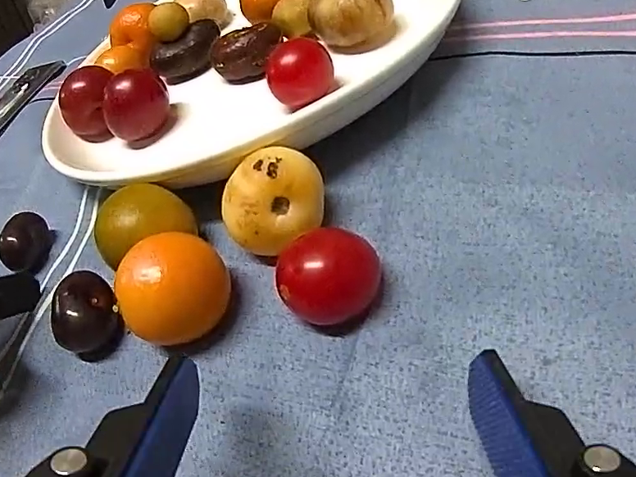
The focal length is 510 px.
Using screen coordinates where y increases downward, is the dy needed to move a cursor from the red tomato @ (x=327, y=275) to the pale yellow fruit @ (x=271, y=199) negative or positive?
Negative.

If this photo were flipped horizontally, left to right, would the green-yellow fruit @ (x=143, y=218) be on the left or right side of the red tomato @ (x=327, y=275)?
Right.

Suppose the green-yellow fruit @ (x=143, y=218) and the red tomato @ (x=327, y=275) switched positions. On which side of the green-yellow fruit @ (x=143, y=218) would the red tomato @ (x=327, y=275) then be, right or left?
Left.

